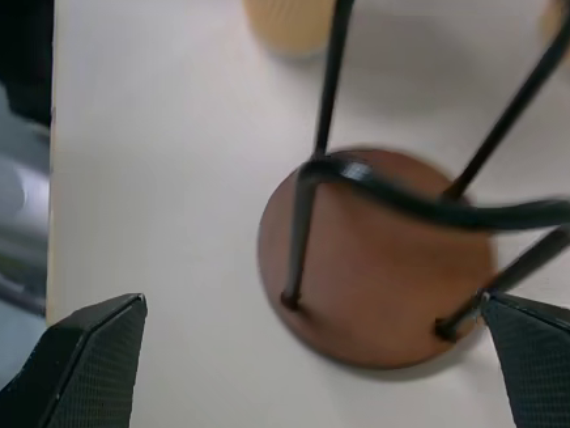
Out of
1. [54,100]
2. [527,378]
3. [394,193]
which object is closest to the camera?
[527,378]

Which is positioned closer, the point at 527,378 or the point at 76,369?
the point at 76,369

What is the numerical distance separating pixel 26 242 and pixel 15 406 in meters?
0.388

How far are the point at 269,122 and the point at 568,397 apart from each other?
21.6cm

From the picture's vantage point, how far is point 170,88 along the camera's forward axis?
0.281m

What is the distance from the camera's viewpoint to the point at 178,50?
29.3cm

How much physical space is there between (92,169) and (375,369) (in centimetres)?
16.7

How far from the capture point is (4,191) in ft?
1.321

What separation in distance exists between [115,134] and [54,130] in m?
0.033

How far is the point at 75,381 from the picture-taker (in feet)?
0.215

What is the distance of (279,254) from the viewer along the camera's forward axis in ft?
0.762

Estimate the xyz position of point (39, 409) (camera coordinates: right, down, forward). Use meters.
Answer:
(-0.029, 0.023, 0.059)

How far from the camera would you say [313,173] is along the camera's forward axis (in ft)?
0.418

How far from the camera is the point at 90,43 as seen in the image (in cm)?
29.3

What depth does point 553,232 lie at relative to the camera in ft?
0.415

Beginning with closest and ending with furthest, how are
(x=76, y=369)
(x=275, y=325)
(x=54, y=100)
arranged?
1. (x=76, y=369)
2. (x=275, y=325)
3. (x=54, y=100)

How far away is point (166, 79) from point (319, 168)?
0.609 feet

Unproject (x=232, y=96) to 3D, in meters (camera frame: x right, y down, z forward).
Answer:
(-0.028, -0.063, 0.280)

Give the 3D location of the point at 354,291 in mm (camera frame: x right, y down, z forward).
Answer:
(30, 34, 225)

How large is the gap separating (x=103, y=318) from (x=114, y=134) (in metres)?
0.204

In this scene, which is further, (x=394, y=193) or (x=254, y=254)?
(x=254, y=254)

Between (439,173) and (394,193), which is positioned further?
(439,173)

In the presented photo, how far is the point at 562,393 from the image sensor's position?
0.077 meters
